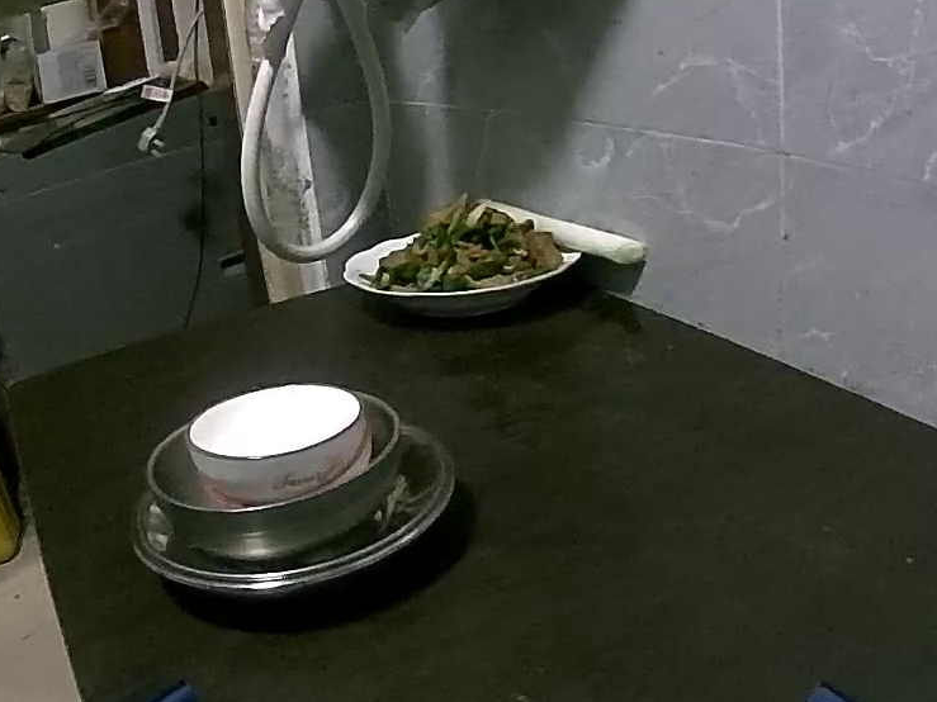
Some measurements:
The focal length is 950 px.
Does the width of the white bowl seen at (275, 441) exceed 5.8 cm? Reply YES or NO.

YES

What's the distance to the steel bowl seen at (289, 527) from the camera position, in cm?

41.1 cm, roughly.

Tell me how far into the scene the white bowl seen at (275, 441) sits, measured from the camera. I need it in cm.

Its depth is about 42.5 cm.

